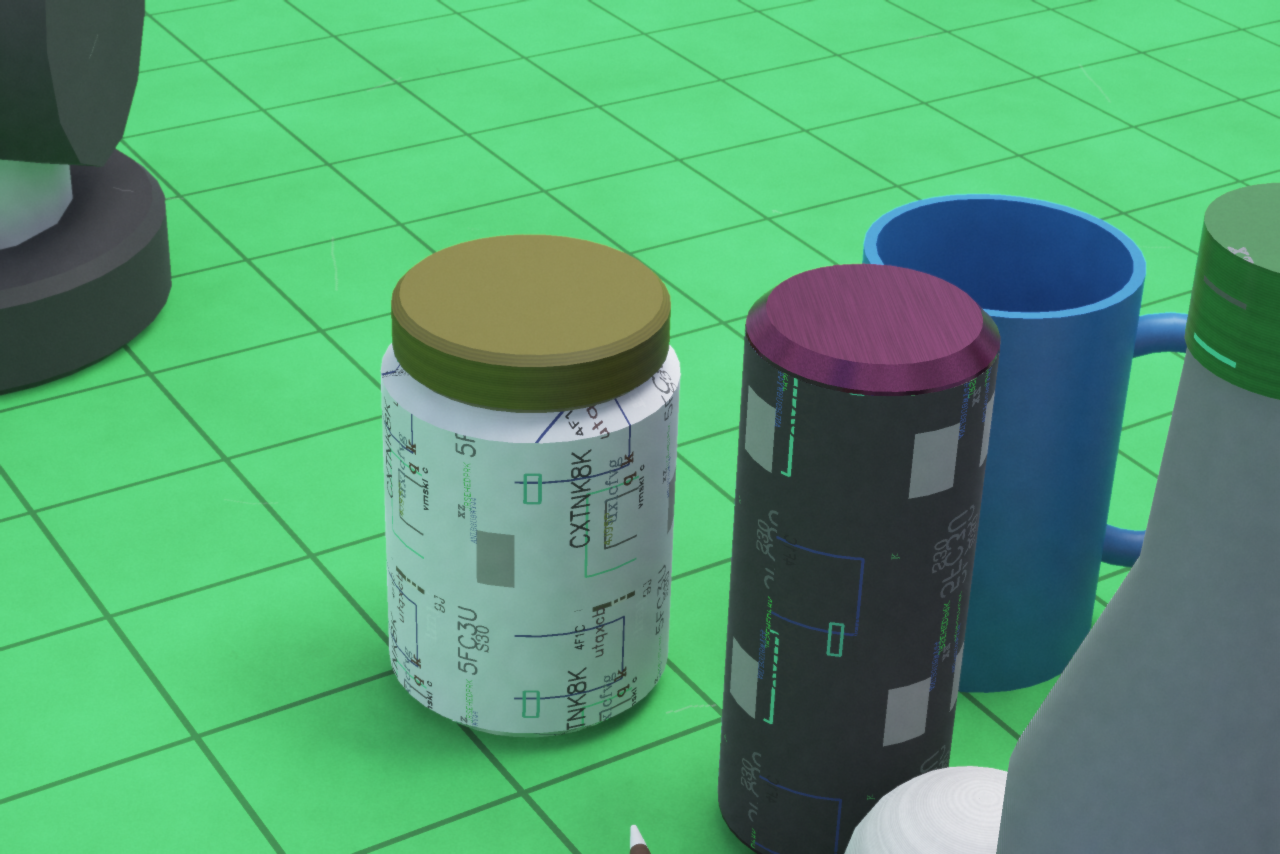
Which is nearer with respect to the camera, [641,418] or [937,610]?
[937,610]

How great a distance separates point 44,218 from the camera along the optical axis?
2.386 feet

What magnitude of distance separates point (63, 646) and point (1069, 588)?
0.845 ft

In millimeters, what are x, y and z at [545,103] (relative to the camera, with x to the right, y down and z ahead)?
(-37, -128, 919)

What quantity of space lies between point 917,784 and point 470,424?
0.13 meters

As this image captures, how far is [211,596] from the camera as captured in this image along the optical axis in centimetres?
62.1

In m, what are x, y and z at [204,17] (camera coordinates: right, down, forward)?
(-0.185, -0.174, 0.989)

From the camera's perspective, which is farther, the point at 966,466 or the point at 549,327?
the point at 549,327

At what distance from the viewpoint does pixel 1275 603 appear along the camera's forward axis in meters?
0.31

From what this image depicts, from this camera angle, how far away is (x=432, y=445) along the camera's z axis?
0.53 meters

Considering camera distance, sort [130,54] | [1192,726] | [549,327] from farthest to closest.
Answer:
[130,54] > [549,327] > [1192,726]

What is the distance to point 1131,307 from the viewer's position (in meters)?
0.55

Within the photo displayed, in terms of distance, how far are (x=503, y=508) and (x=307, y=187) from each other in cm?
34.2

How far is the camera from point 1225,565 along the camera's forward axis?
306 millimetres

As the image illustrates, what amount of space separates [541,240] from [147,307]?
8.56 inches

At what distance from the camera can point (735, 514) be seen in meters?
0.51

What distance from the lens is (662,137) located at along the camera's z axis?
893mm
